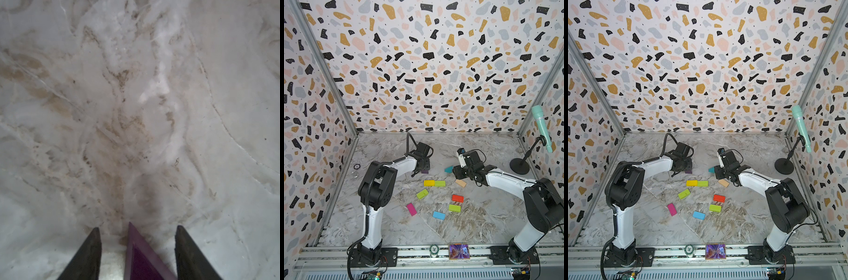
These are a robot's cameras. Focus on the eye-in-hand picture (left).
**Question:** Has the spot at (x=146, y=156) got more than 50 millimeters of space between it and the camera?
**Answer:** yes

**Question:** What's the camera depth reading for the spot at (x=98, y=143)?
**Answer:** 109 millimeters from the camera.

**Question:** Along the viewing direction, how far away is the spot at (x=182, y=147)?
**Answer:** Looks like 117 millimeters.

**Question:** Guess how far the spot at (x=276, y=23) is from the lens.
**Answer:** It's 135 millimeters away.

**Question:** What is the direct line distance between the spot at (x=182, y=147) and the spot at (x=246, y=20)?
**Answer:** roughly 111 millimeters

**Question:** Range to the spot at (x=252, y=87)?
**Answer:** 128 millimeters, roughly.

